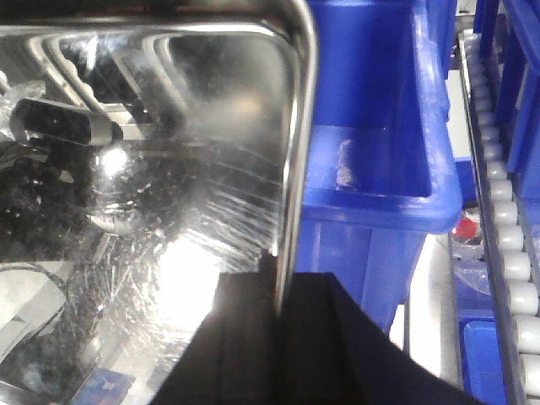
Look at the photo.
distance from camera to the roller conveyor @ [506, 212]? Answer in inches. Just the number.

18.5

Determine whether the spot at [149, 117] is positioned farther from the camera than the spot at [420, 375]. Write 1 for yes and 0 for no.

1

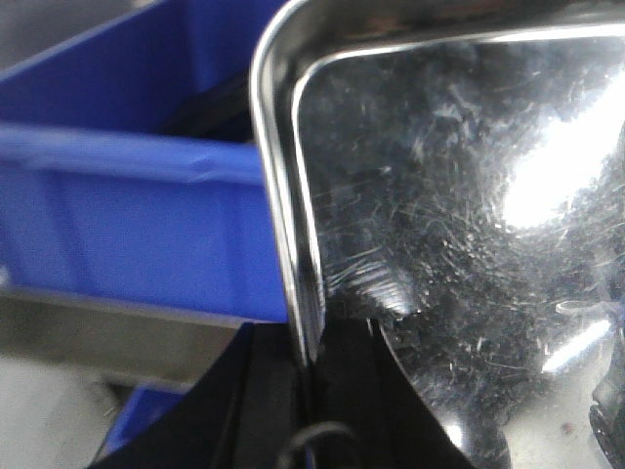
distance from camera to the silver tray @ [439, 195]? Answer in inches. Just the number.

5.4

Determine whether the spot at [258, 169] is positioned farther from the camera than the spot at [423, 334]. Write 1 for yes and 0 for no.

1

